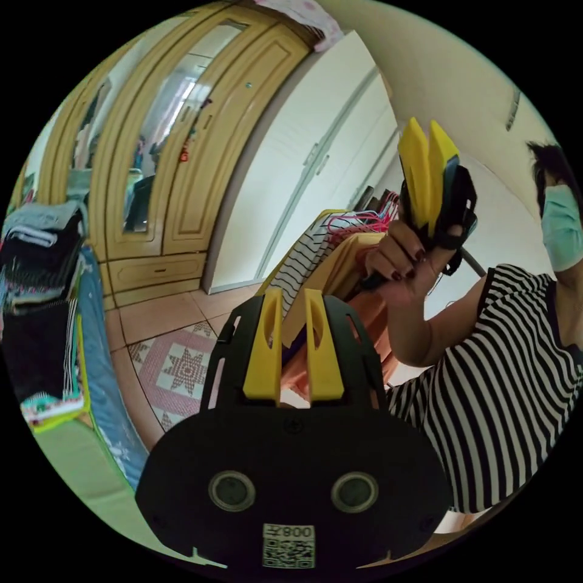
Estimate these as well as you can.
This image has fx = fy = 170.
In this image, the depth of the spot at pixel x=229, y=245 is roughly 1.045 m.
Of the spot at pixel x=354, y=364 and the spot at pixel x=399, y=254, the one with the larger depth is the spot at pixel x=399, y=254.
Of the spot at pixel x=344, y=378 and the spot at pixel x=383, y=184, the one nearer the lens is the spot at pixel x=344, y=378.
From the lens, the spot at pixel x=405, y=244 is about 0.147 m away.
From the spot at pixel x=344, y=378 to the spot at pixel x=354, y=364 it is 0.009 m.
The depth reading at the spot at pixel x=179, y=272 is 0.986 m.
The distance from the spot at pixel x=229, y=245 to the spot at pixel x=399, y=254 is 1.084 m.
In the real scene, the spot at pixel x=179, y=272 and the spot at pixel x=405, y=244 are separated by 1.226 m, point to point.
